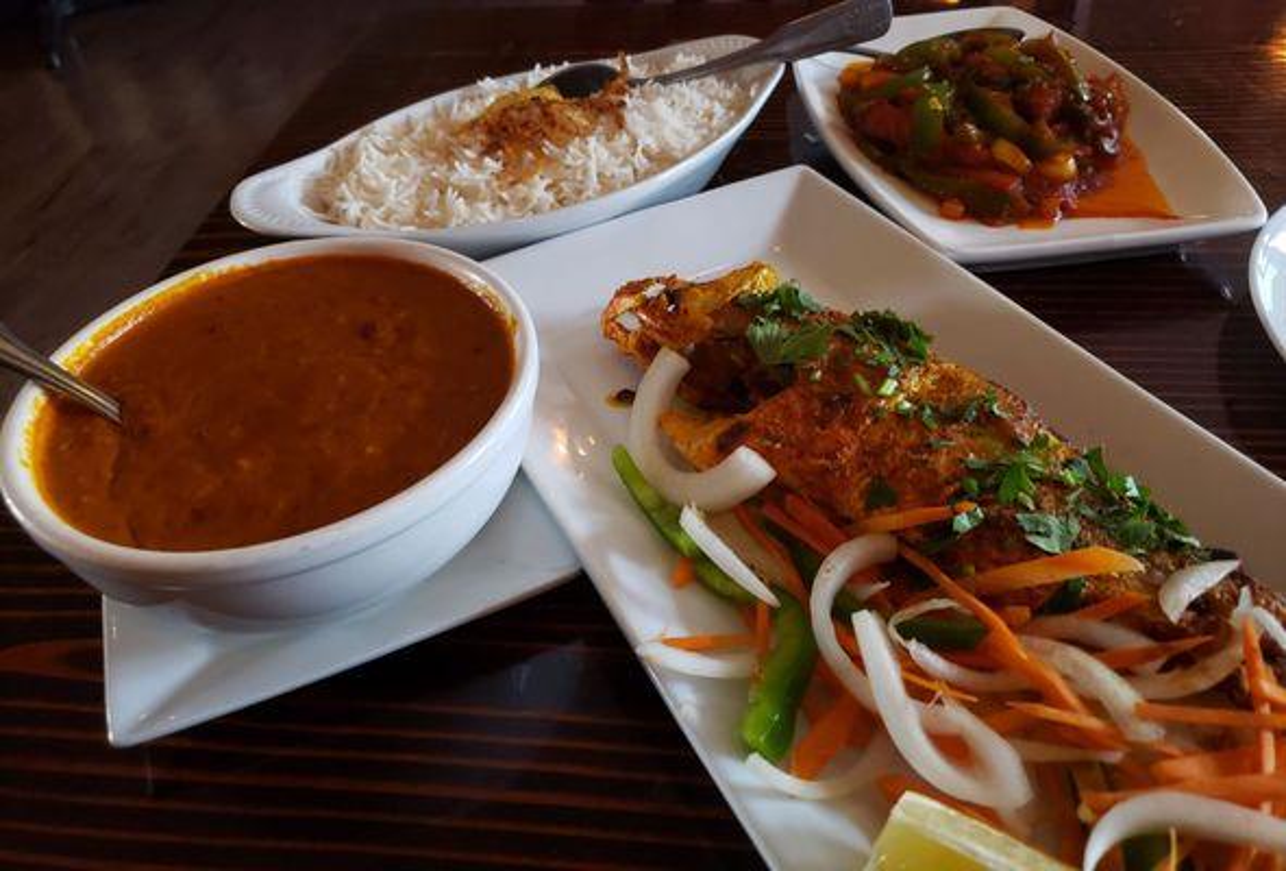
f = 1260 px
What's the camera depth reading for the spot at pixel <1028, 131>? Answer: around 52.6 cm
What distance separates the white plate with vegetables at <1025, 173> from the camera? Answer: around 50.6 cm
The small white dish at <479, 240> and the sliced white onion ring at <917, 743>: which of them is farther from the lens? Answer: the small white dish
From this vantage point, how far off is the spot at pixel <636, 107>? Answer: around 56.5 cm
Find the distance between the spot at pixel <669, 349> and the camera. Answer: around 41.7 cm
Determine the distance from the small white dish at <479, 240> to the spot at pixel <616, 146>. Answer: around 9.9 cm
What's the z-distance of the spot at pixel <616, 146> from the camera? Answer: around 54.4 cm
